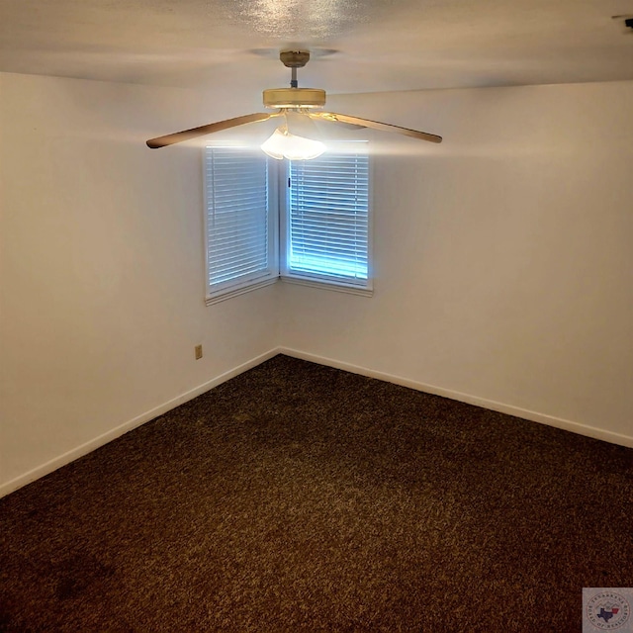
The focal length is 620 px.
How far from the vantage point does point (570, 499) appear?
337 centimetres

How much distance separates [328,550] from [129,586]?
36.2 inches

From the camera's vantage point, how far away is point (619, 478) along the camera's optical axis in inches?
141

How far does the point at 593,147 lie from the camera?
370cm

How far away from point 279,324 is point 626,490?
3001 mm

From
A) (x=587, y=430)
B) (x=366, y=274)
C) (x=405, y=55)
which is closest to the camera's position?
(x=405, y=55)

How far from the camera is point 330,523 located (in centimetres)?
317

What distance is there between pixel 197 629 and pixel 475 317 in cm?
277

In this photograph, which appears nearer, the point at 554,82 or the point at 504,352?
the point at 554,82

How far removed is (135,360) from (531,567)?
2663 mm

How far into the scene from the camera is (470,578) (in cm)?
279

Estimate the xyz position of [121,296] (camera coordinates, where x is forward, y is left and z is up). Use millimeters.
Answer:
(3912, 1230, 128)

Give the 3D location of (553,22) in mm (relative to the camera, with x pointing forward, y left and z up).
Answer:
(1731, -660, 820)

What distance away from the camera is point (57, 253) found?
348cm

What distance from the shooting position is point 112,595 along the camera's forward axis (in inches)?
106

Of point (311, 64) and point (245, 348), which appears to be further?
point (245, 348)

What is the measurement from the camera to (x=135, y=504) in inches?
131

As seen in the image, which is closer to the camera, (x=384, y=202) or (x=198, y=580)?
(x=198, y=580)

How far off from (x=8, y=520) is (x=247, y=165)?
9.65ft

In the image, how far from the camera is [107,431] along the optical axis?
3969 mm

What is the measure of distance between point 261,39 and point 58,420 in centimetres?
258

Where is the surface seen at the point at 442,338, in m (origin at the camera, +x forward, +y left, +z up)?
(4.59, -0.93, -0.16)

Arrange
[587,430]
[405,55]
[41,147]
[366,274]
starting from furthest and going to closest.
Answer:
[366,274], [587,430], [41,147], [405,55]
